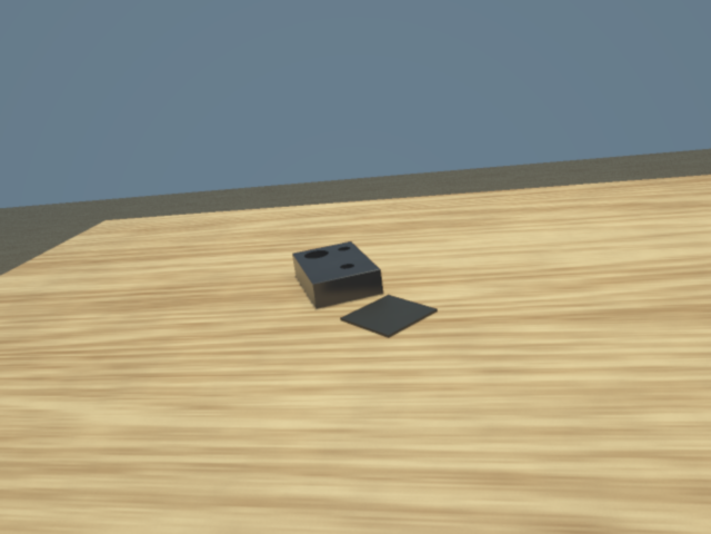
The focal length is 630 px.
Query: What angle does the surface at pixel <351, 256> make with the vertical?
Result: About 89°
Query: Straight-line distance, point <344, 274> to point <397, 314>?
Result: About 0.064 m
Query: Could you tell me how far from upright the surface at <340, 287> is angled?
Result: About 0°
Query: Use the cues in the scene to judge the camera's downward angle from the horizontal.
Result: About 20°
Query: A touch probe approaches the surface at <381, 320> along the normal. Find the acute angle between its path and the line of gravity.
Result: About 0°
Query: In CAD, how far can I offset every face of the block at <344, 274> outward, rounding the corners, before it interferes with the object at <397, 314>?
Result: About 0.009 m
